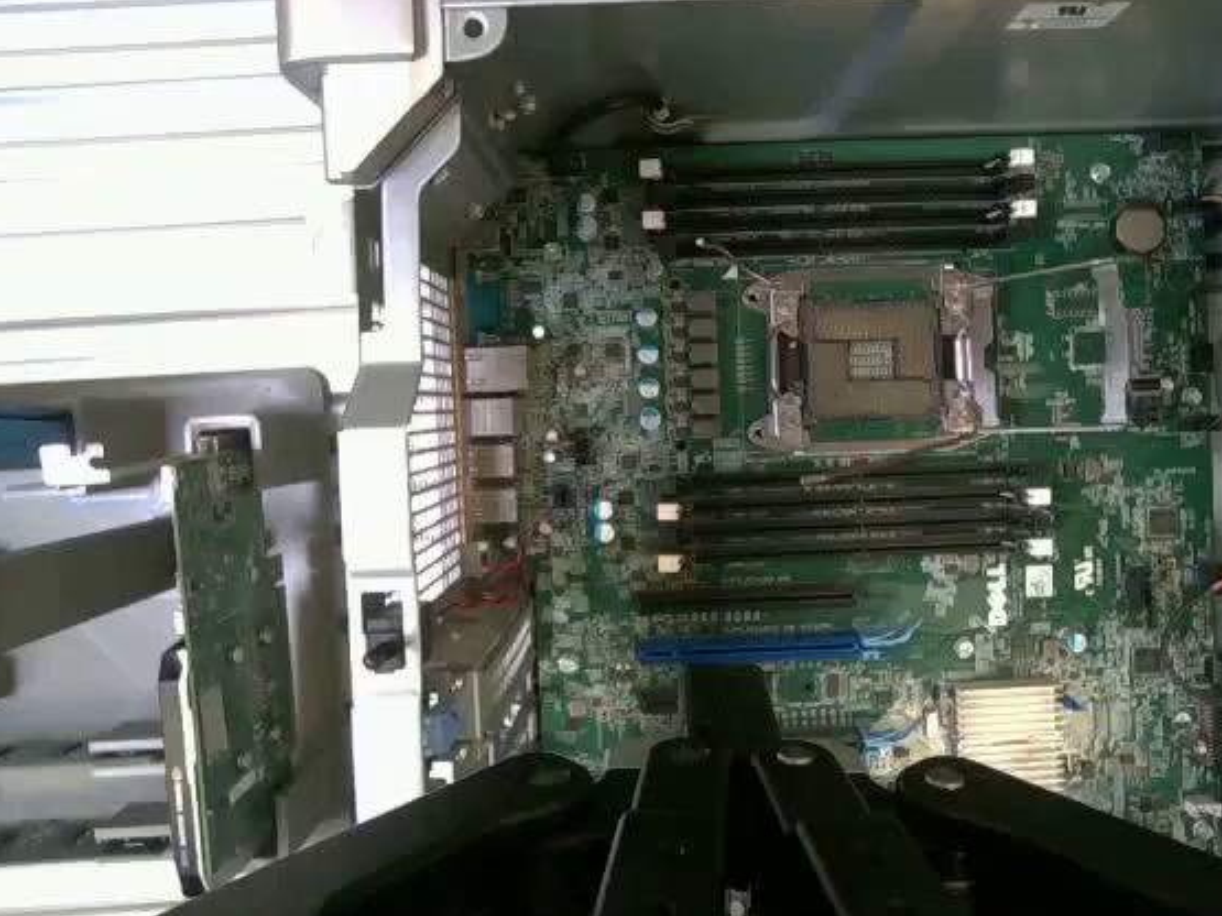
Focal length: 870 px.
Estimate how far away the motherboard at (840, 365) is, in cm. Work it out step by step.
Physical size ~ 24.9 cm
Edge pixels: (835, 143), (850, 744)
Size in the image = sqrt((850 - 835)**2 + (744 - 143)**2) = 601 px
Distance = focal length * physical size / size in the image = 870 * 24.9 / 601 = 36.0 cm
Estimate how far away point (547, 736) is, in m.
0.36
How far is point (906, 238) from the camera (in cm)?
35.5
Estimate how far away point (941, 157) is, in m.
0.35
